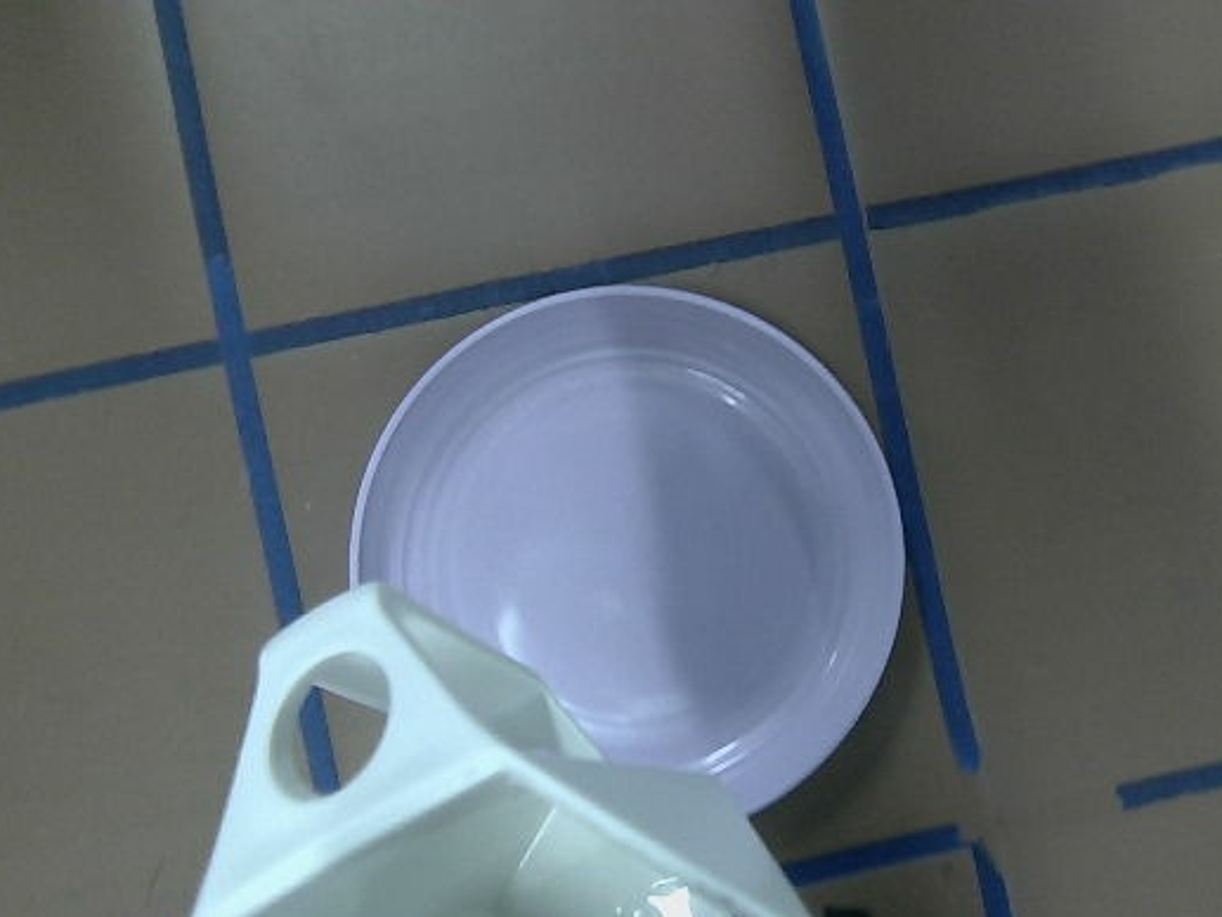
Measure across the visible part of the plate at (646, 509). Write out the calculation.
Physical size ≈ 19.7 cm
Opposite edges: (430, 366), (882, 668)
Apparent size = √((882 - 430)² + (668 - 366)²) = 544 px
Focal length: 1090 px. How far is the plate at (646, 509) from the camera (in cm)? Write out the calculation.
Distance from the camera = focal length × physical size / apparent size = 1090 × 19.7 / 544 = 39.5 cm
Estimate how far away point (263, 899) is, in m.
0.135
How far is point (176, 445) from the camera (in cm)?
41.0
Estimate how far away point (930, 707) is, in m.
0.424
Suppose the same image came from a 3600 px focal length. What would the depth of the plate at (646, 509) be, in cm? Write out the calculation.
Distance from the camera = focal length × physical size / apparent size = 3600 × 19.7 / 544 = 130.4 cm
